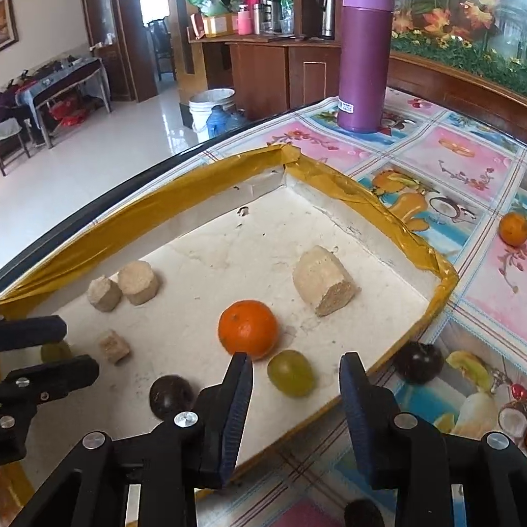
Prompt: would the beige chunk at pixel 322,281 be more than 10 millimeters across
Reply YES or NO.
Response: YES

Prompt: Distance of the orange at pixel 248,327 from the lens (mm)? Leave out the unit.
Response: 165

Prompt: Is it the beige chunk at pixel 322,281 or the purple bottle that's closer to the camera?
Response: beige chunk

